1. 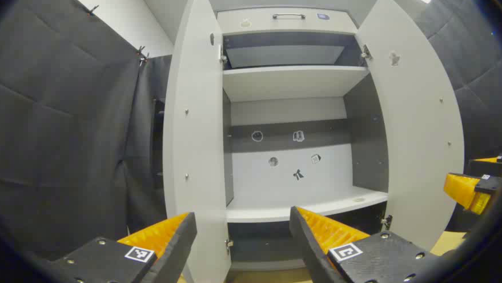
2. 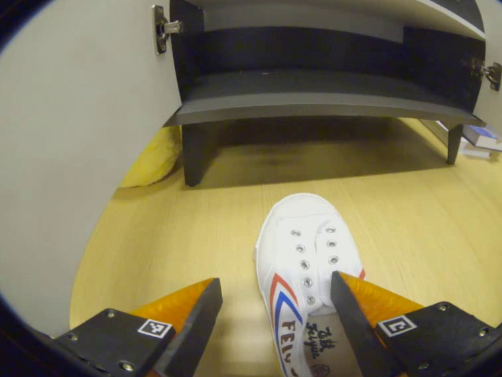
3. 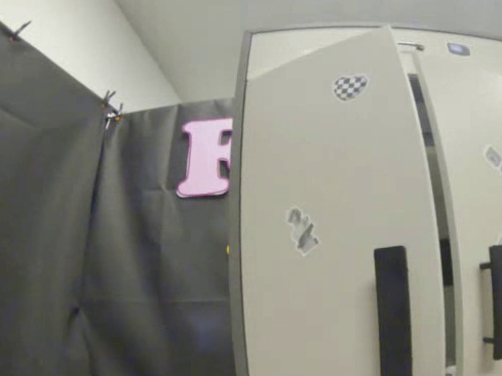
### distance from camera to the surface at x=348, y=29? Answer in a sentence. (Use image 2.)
Judging by eye, the surface at x=348, y=29 is 343 mm from the camera.

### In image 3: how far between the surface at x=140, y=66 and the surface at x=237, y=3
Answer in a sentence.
The Euclidean distance from the surface at x=140, y=66 to the surface at x=237, y=3 measures 182 mm.

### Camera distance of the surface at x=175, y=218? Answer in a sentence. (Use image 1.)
The surface at x=175, y=218 has a depth from the camera of 131 mm.

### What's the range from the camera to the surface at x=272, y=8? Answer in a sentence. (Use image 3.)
The estimated depth of the surface at x=272, y=8 from the camera is 436 mm.

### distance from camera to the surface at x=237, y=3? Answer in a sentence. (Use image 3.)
The picture puts the surface at x=237, y=3 at a depth of 424 mm.

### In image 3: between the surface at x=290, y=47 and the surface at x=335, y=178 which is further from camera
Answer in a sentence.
For the surface at x=290, y=47 versus the surface at x=335, y=178, the deeper object is the surface at x=290, y=47.

